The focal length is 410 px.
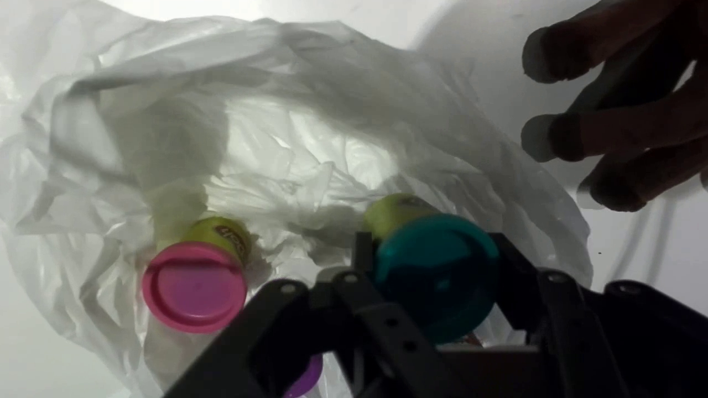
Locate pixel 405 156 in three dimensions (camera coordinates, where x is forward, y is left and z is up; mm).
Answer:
(245, -30, 27)

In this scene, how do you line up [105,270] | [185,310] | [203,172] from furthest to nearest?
[203,172]
[185,310]
[105,270]

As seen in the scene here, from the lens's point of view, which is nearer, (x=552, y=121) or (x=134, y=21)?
(x=134, y=21)

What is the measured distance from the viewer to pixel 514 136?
0.262m

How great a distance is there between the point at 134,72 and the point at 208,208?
0.080m

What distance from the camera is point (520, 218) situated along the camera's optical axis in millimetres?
258

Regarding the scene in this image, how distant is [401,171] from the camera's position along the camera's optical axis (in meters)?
0.248

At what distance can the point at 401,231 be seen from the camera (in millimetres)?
148

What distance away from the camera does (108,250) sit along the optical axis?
0.605 ft

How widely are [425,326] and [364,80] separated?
5.68 inches

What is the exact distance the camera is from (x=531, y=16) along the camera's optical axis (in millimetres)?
240

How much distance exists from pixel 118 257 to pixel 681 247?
37.4 centimetres

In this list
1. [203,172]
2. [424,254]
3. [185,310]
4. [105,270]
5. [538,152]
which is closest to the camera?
[424,254]

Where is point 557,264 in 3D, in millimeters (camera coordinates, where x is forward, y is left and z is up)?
(254, -126, -39)

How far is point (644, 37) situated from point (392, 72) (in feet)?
0.489

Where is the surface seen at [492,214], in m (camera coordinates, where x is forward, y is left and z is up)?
(0.259, -0.087, -0.008)

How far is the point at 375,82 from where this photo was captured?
23.6cm

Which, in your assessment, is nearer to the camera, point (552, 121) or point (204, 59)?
point (204, 59)

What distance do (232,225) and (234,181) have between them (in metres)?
0.027

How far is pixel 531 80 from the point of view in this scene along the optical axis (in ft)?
0.827

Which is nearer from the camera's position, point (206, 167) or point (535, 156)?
point (206, 167)

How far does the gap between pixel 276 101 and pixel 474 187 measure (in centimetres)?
13.0

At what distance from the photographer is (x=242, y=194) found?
234 millimetres
